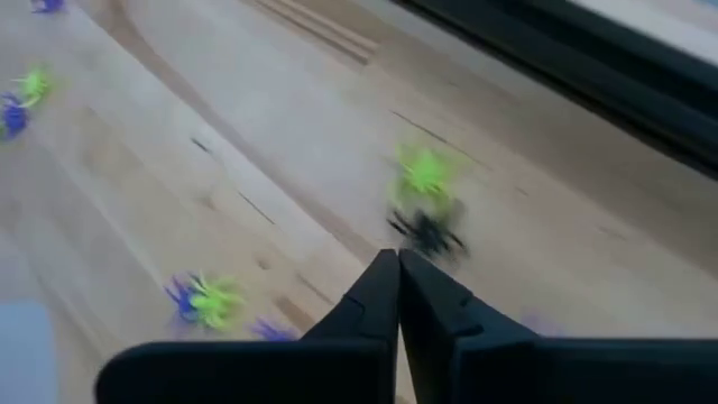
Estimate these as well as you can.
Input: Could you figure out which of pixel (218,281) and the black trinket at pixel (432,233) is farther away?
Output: pixel (218,281)
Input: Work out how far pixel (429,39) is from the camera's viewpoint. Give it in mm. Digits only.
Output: 150
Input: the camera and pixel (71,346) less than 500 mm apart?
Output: yes
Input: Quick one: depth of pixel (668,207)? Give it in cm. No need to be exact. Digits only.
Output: 12
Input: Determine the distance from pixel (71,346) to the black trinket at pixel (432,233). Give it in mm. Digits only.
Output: 238
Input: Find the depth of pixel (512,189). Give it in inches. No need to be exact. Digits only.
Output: 5
